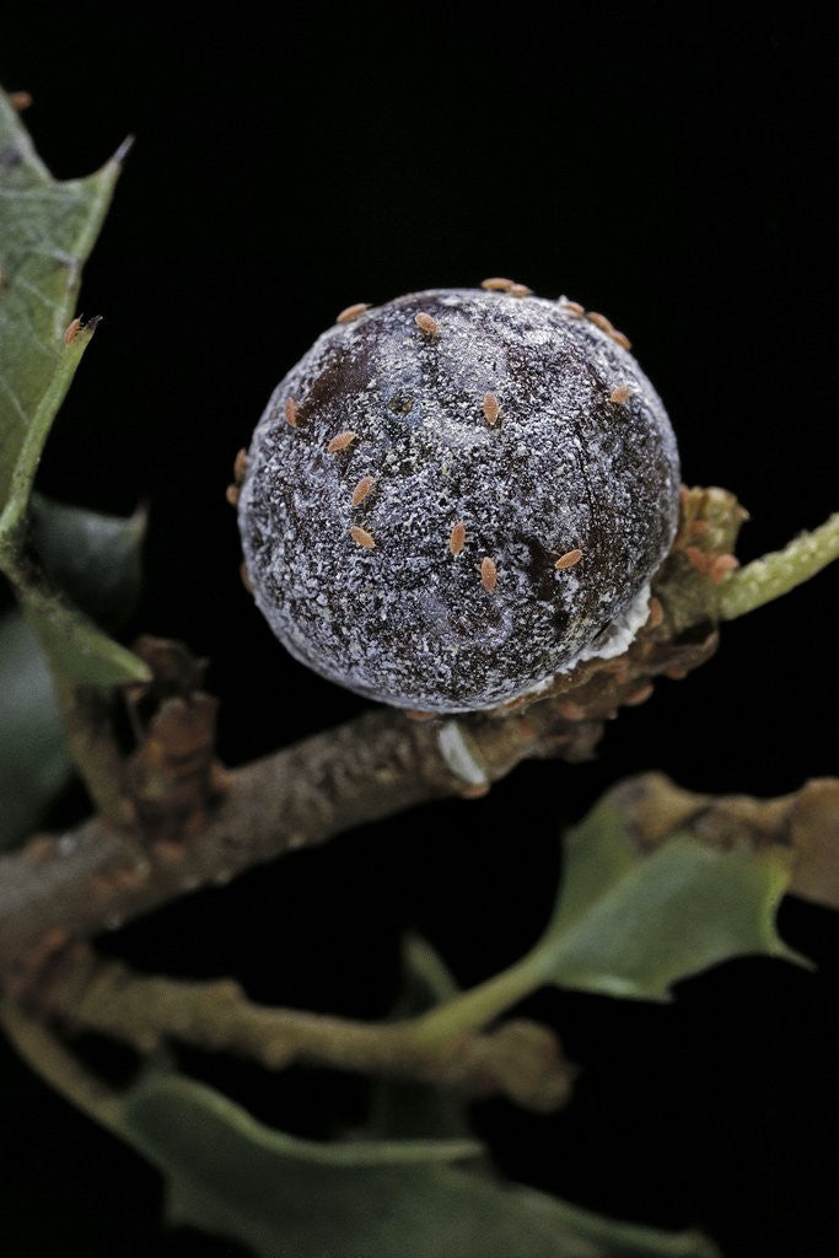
The depth of the green leaf at pixel (656, 909) is 35 millimetres.
